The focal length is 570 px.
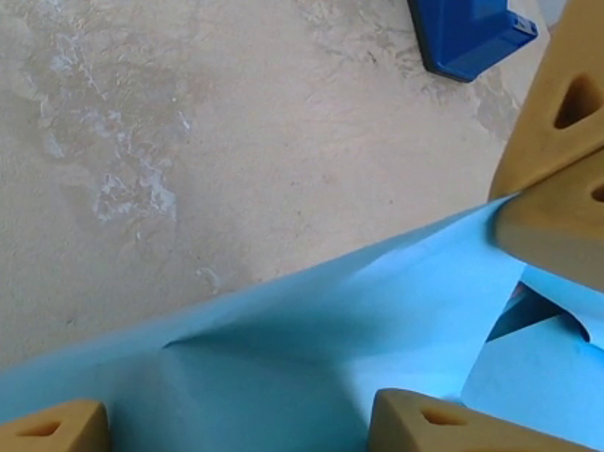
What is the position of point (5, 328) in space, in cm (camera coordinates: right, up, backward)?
(-10.6, -3.7, -19.3)

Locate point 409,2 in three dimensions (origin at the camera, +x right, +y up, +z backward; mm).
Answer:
(85, 180, -464)

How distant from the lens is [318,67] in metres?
0.36

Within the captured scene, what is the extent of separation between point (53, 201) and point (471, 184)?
1.091ft

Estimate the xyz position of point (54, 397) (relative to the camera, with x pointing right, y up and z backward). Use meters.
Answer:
(-0.048, -0.033, -0.106)

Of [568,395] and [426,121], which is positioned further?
[426,121]

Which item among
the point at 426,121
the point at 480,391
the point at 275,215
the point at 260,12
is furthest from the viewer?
the point at 426,121

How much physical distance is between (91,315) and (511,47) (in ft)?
1.22

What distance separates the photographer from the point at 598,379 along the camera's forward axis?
0.14m

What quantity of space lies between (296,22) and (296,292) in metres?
0.31

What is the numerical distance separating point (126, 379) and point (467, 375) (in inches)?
2.36

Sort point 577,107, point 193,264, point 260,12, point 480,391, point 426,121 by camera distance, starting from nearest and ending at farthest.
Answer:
1. point 577,107
2. point 480,391
3. point 193,264
4. point 260,12
5. point 426,121

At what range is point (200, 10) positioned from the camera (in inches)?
11.87

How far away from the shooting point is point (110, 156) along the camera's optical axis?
24.0 centimetres

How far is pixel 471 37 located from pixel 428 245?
1.300 ft

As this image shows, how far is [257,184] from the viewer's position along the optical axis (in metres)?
0.30

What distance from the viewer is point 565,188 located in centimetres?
7.1

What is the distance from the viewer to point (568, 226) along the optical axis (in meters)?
0.07

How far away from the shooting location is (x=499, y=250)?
0.275 feet

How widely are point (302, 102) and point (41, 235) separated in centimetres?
18.2

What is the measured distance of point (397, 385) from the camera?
0.326 ft

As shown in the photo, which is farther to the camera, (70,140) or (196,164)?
(196,164)

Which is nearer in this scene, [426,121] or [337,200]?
[337,200]
